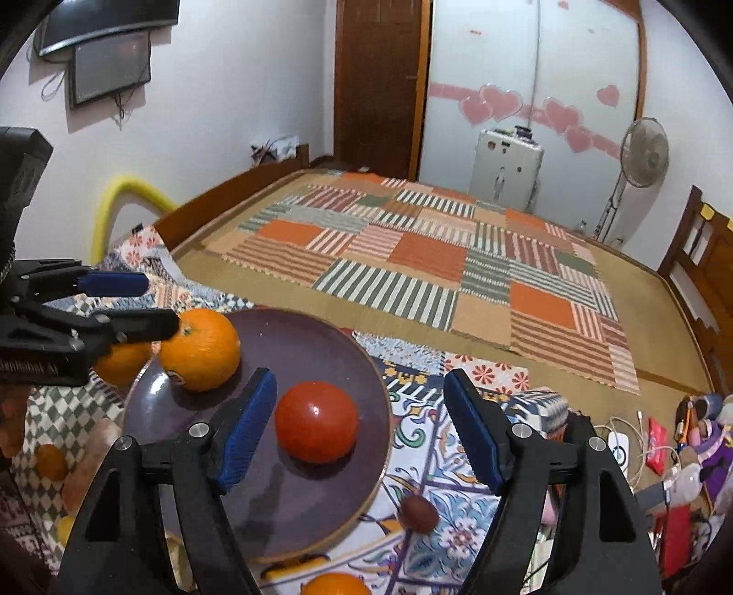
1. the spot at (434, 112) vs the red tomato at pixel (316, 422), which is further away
The spot at (434, 112).
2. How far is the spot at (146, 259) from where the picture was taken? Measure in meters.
0.527 metres.
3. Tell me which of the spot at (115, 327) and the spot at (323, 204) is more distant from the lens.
The spot at (323, 204).
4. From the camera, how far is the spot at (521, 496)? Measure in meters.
0.047 metres.
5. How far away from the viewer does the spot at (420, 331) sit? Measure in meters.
0.507 metres.
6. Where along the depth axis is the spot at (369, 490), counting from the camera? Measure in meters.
0.129 metres.
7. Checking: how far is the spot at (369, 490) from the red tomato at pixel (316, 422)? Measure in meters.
0.049 metres.
